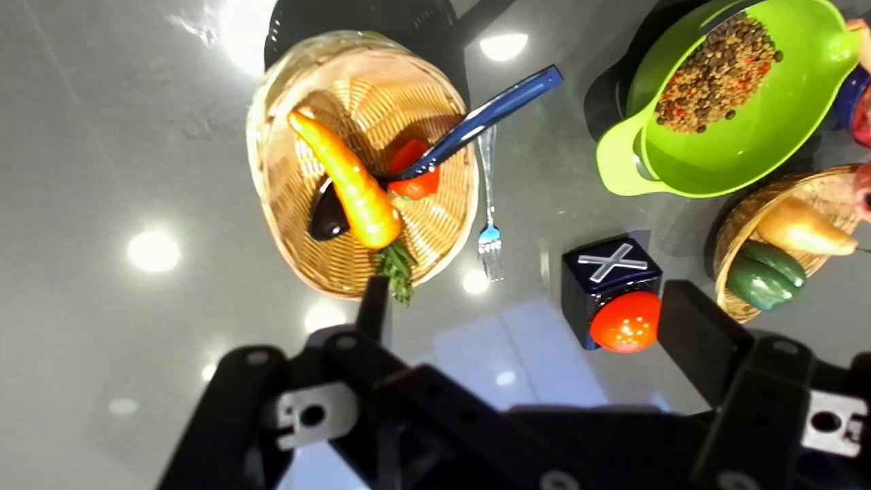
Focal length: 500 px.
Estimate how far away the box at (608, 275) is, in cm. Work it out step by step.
Physical span ≈ 13.1 cm
Edge pixels: (564, 316), (641, 247)
Span in pixels = √((641 − 564)² + (316 − 247)²) = 103 px
Depth = focal length × physical span ÷ span in pixels = 500 × 13.1 ÷ 103 = 63.6 cm
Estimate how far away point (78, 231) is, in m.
0.499
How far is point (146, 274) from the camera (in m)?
0.540
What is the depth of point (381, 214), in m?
0.475
